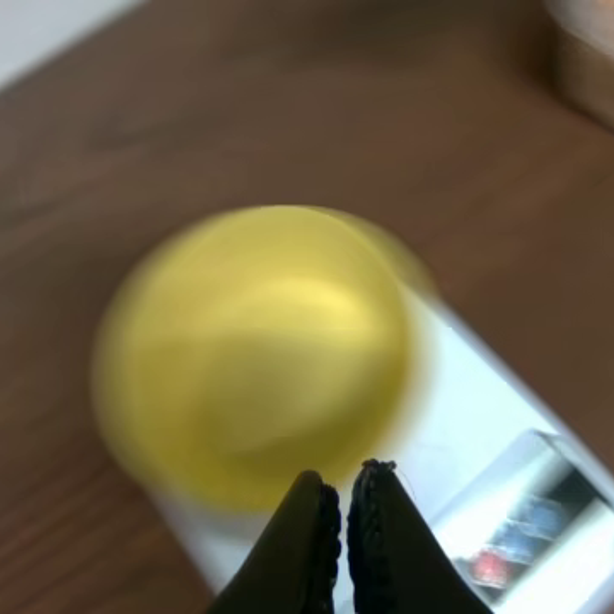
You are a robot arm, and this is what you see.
**Question:** The pale yellow bowl — how wide is it in reality?
**Answer:** 11.4 cm

**Question:** need distance the white scale near (473,457) to the pale yellow bowl near (258,367)
**Answer:** 9.9 cm

**Question:** From this vantage point, how far off is the white scale?
**Answer:** 23.5 cm

